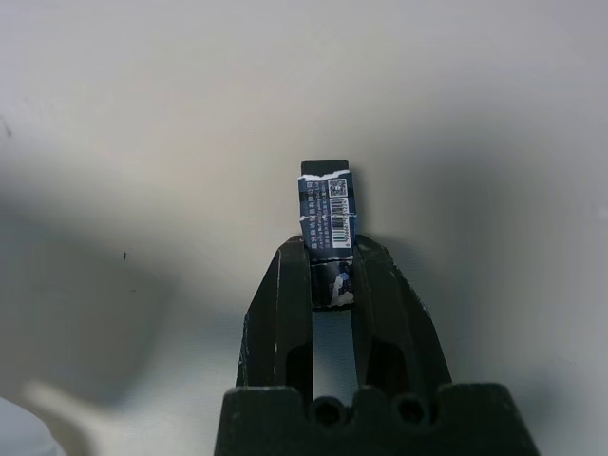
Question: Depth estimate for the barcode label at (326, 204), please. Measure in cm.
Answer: 11.0 cm

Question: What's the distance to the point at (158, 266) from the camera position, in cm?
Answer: 11.9 cm

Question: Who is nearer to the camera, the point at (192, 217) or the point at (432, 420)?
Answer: The point at (432, 420)

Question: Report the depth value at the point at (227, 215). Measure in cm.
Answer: 12.1 cm

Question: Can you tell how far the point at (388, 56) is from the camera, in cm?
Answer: 12.8 cm

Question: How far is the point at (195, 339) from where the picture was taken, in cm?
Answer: 11.5 cm

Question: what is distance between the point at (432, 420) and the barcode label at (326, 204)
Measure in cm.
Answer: 6.5 cm

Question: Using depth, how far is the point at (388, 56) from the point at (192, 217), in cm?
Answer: 8.6 cm

